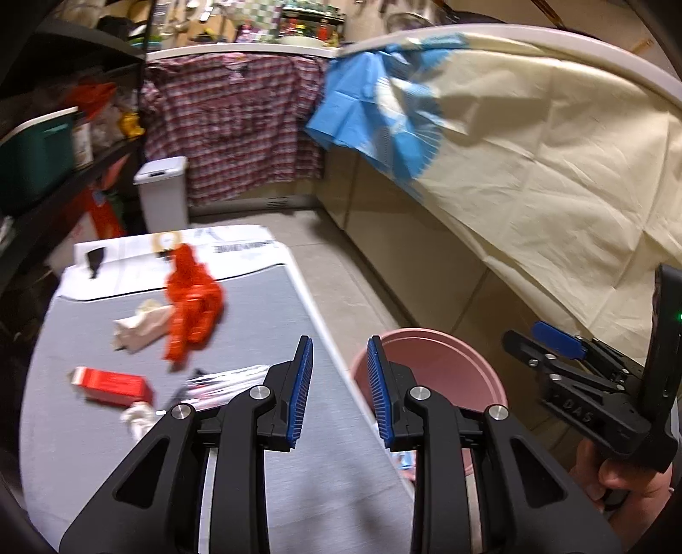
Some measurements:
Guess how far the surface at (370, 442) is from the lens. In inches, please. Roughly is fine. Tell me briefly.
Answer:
About 9 inches from the camera.
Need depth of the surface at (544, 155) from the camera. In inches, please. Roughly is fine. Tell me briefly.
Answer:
Roughly 11 inches from the viewpoint.
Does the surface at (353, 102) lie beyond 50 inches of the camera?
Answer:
no
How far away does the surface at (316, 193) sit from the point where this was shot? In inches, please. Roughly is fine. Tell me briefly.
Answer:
49 inches, roughly.
